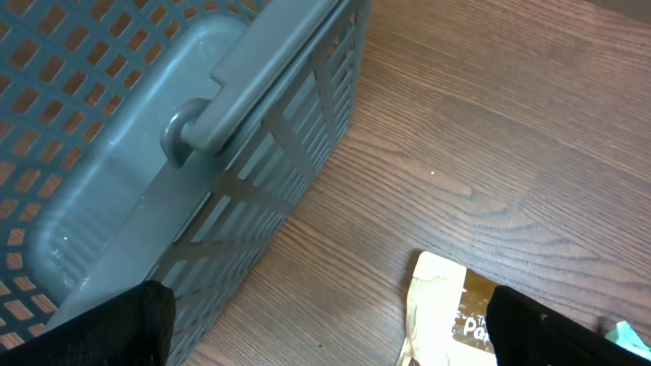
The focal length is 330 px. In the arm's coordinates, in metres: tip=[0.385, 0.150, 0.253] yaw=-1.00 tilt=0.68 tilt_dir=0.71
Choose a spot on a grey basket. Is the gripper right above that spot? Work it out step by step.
Grey basket: at (127, 136)
Where the gripper would land: (352, 269)
Error right in the picture ≈ -0.261 m
Error up in the picture ≈ 0.149 m
Picture right, in the arm's axes = (cos(yaw), sin(yaw)) = (cos(-1.00), sin(-1.00)) = (0.540, -0.841)
Picture up, in the arm's axes = (-sin(yaw), cos(yaw)) = (0.841, 0.540)
Move = error right × picture right + error up × picture up = -0.261 × (0.540, -0.841) + 0.149 × (0.841, 0.540) = (-0.016, 0.300) m
New position = tip + move = (0.385, 0.150) + (-0.016, 0.300) = (0.369, 0.450) m
Length of the move = √((-0.016)² + 0.300²) = 0.300 m
Lined up (within 0.02 m)? 0.300 ≥ 0.02, so no
